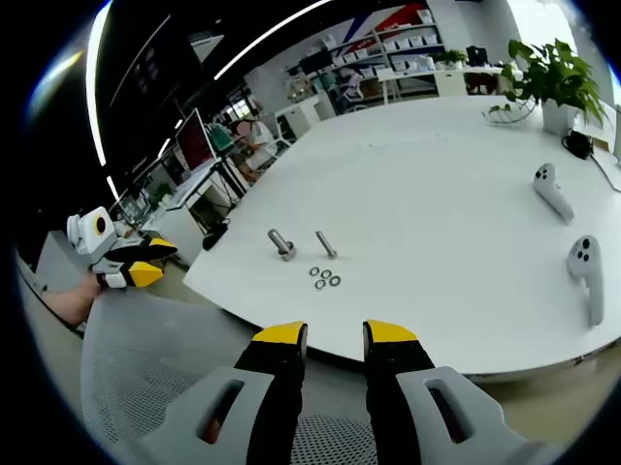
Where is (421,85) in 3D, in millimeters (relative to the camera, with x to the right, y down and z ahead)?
(2276, -3525, 3592)

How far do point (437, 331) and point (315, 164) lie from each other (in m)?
0.626

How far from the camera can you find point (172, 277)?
2.259m

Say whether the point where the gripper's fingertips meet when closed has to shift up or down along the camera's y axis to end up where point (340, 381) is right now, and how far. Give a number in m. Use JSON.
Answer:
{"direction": "down", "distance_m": 0.129}

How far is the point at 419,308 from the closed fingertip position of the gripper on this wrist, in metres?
0.153

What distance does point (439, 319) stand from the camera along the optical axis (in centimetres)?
20.7

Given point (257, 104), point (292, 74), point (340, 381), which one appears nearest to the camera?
point (340, 381)

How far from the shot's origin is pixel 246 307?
351 millimetres

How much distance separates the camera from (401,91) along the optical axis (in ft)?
13.025

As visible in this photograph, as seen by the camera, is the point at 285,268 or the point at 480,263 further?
the point at 285,268

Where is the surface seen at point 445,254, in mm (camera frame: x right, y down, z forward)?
(174, 32, 263)

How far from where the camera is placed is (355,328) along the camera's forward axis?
24.7 cm

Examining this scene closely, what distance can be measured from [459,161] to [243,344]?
59.7 centimetres

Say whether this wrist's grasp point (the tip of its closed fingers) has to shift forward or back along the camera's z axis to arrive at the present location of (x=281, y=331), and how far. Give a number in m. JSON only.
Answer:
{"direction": "back", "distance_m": 0.039}

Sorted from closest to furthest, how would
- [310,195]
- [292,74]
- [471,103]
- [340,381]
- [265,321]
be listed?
1. [340,381]
2. [265,321]
3. [310,195]
4. [471,103]
5. [292,74]

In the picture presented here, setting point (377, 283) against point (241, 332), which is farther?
point (241, 332)

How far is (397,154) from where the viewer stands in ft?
1.691

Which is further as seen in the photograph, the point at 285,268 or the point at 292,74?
the point at 292,74

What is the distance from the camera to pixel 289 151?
3.149ft

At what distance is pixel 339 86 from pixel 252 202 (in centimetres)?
439.5

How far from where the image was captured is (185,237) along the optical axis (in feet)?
6.168

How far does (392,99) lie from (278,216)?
4.891 metres

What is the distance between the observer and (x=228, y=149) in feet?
5.874

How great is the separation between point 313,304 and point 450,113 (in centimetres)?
83.1

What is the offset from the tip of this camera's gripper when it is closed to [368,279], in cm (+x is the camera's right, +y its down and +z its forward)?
(5.0, 1.4, 16.6)

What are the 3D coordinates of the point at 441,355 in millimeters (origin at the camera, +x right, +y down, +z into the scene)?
(130, 140, 176)

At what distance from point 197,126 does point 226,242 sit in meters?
0.514
